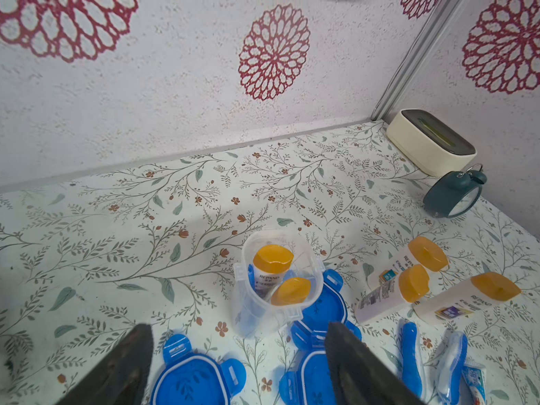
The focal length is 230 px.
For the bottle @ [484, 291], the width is 43 mm.
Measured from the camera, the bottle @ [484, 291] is 285 mm away.
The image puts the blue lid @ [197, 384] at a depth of 265 mm.
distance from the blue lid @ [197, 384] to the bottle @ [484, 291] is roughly 363 mm
